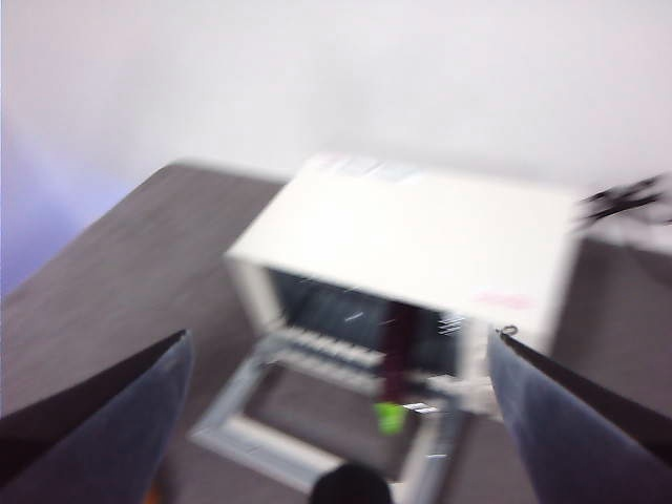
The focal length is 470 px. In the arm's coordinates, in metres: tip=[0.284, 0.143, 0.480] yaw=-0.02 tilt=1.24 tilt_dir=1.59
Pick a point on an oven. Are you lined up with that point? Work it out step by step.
Oven: pixel (420, 236)
Where the gripper would land if lowered vertically: below the image
Gap right in the image ≈ 0.064 m
Gap up in the image ≈ 0.344 m
Image right, in the arm's axes = (cos(yaw), sin(yaw)) = (cos(-0.02), sin(-0.02)) = (1.000, -0.020)
Image up, in the arm's axes = (-sin(yaw), cos(yaw)) = (0.020, 1.000)
Move = gap right * image right + gap up * image up = 0.064 * (1.000, -0.020) + 0.344 * (0.020, 1.000) = (0.071, 0.343) m
New position = tip + move = (0.284, 0.143) + (0.071, 0.343) = (0.355, 0.486) m
Distance to move = sqrt(0.071^2 + 0.343^2) = 0.350 m
Lined up (within 0.02 m)? 0.350 >= 0.02, so no
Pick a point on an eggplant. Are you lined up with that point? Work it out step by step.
Eggplant: pixel (396, 362)
Where the gripper would land if lowered vertically: below the image
Gap right in the image ≈ 0.028 m
Gap up in the image ≈ 0.251 m
Image right, in the arm's axes = (cos(yaw), sin(yaw)) = (cos(-0.02), sin(-0.02)) = (1.000, -0.020)
Image up, in the arm's axes = (-sin(yaw), cos(yaw)) = (0.020, 1.000)
Move = gap right * image right + gap up * image up = 0.028 * (1.000, -0.020) + 0.251 * (0.020, 1.000) = (0.033, 0.250) m
New position = tip + move = (0.284, 0.143) + (0.033, 0.250) = (0.317, 0.393) m
Distance to move = sqrt(0.033^2 + 0.250^2) = 0.252 m
Lined up (within 0.02 m)? 0.252 >= 0.02, so no
